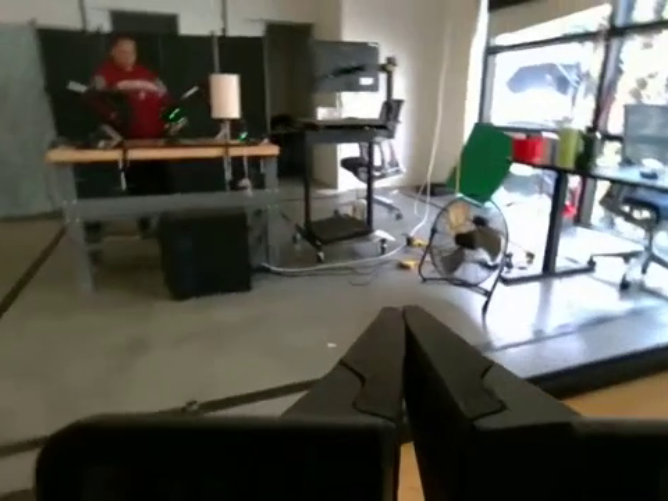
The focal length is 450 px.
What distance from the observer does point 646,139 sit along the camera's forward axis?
279.6 cm

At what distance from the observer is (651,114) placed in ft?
9.229

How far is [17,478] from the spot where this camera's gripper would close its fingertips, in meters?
1.815

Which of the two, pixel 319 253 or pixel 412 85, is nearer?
pixel 319 253

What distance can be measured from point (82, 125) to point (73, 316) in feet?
7.406

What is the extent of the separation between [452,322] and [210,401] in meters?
1.334

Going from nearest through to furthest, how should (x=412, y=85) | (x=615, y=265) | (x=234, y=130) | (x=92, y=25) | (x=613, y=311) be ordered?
1. (x=613, y=311)
2. (x=234, y=130)
3. (x=615, y=265)
4. (x=92, y=25)
5. (x=412, y=85)

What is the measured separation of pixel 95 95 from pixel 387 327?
3.528 metres

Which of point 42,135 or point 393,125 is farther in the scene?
point 42,135

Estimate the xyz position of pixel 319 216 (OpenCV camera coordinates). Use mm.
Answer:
(-114, -275, 3682)

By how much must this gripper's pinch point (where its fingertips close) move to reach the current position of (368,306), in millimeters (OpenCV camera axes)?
(187, 309, 2513)

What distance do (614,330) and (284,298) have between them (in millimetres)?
1851

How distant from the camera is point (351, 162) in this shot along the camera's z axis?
3.983 metres

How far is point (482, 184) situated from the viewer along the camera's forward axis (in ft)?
14.266

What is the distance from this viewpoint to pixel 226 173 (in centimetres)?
281.8

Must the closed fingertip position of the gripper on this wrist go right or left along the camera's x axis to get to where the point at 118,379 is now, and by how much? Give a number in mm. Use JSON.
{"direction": "left", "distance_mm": 928}

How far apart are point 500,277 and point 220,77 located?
84.53 inches

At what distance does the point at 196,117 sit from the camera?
297.6 cm

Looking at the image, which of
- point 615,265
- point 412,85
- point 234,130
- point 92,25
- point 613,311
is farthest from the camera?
point 412,85

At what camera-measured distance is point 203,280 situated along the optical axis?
8.911 feet

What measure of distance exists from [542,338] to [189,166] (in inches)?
88.03

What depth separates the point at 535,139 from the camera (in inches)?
100.16

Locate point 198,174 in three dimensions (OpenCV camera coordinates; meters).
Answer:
(-0.829, -0.464, 2.804)

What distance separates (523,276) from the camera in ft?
9.860

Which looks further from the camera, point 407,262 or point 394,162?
point 394,162

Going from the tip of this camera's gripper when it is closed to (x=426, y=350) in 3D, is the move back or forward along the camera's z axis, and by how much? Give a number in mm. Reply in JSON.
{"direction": "back", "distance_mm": 28}

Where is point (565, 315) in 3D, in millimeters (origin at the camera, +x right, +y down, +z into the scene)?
(1337, 374, 2533)
